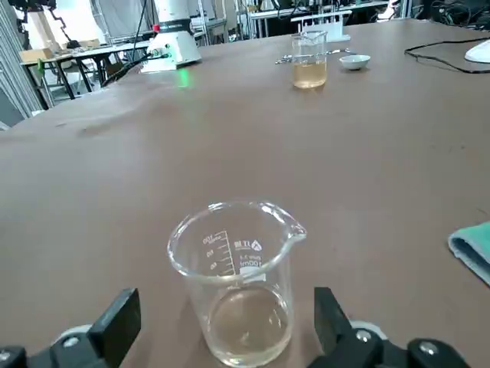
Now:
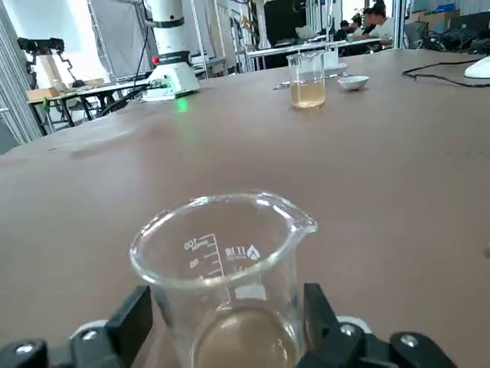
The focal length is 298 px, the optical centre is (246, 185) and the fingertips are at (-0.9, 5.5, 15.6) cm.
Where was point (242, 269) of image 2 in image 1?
[247, 258]
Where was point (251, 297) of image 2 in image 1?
[254, 280]
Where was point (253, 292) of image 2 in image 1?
[256, 277]
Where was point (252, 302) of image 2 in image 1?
[255, 283]
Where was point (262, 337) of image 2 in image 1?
[262, 309]
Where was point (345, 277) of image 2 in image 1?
[335, 264]
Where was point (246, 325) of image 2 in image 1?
[250, 300]
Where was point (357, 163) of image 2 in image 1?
[351, 153]
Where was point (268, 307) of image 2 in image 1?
[267, 287]
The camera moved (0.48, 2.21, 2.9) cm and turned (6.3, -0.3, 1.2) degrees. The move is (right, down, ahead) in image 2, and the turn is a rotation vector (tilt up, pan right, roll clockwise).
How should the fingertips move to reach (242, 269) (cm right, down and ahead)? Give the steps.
Same point in image 1: (247, 258)
Lens distortion: small
With the camera's turn undone = (247, 258) rotated by (-6.3, 0.3, -1.2) degrees = (251, 294)
Shift in y = 294 − 269 = 25 px
Pixels from centre = 294 − 185 = 109 px
Depth = (focal length × move down − pixels from centre × move ahead) / shift = (298 × 2.21 − 109 × 2.9) / 25 = (658.58 − 316.1) / 25 = 342.48 / 25 = 13.7 cm
Right of the camera = (x − centre x) × depth / focal length = (242 − 246) × 13.7 / 298 = -0.2 cm
Down from the camera = (y − centre y) × depth / focal length = (269 − 185) × 13.7 / 298 = 3.9 cm
From the fingertips = (right, down, depth) − fingertips = (-0.2, 3.9, 13.7) − (-0.9, 5.5, 15.6) = (0.7, -1.6, -1.9) cm
Between the fingers? maybe
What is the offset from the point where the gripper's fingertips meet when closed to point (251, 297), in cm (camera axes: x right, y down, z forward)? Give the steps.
Same point in image 1: (254, 280)
Lens distortion: small
With the camera's turn undone = (254, 280) rotated by (-6.3, 0.3, -1.2) degrees = (258, 317)
Shift in y = 317 − 297 = 20 px
Pixels from centre = 317 − 185 = 132 px
Depth = (focal length × move down − pixels from centre × move ahead) / shift = (298 × 2.21 − 132 × 2.9) / 20 = (658.58 − 382.8) / 20 = 275.78 / 20 = 13.8 cm
Right of the camera = (x − centre x) × depth / focal length = (251 − 246) × 13.8 / 298 = 0.2 cm
Down from the camera = (y − centre y) × depth / focal length = (297 − 185) × 13.8 / 298 = 5.2 cm
From the fingertips = (right, down, depth) − fingertips = (0.2, 5.2, 13.8) − (-0.9, 5.5, 15.6) = (1.1, -0.3, -1.8) cm
Between the fingers? yes
